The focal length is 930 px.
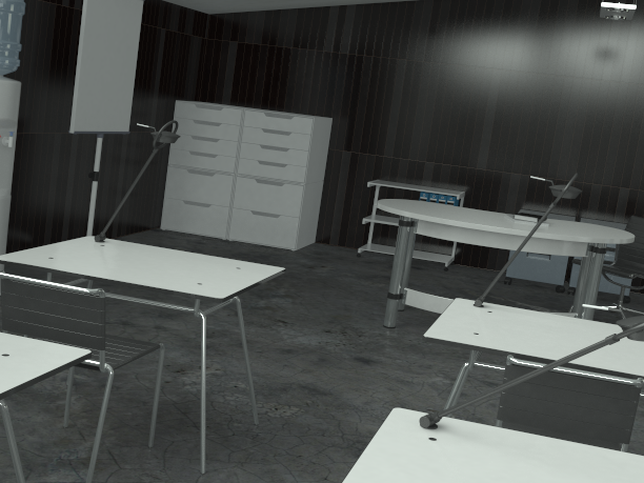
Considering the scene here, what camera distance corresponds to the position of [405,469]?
188 centimetres

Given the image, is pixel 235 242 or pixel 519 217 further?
pixel 235 242

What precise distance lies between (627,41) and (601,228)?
8.52 feet

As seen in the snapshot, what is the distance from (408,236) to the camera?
5.65 meters

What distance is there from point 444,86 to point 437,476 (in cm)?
662

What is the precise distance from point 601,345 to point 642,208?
20.8 ft

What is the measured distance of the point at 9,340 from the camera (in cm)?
243

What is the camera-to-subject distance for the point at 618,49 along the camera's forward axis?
7731 mm

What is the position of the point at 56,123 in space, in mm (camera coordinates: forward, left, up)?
(6550, 1860, 827)

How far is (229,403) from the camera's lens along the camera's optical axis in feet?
13.5

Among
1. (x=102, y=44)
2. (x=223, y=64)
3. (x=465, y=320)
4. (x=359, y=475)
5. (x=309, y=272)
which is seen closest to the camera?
(x=359, y=475)

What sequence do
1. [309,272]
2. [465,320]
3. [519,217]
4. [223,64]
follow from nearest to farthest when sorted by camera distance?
[465,320] < [519,217] < [309,272] < [223,64]

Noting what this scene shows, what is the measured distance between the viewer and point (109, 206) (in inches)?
297

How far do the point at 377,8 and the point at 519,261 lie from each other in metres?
2.59

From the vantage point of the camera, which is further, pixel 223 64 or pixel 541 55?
pixel 223 64

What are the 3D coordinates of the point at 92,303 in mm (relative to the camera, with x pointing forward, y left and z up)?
(2956, 721, -193)

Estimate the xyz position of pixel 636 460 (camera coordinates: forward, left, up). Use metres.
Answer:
(2.08, -0.70, -0.48)

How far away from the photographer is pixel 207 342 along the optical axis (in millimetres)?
4994

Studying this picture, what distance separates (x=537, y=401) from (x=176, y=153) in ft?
19.8

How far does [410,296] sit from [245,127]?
3.00m

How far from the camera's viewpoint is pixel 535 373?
6.46ft

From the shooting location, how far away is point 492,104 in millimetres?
8066

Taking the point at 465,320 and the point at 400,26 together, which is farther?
the point at 400,26
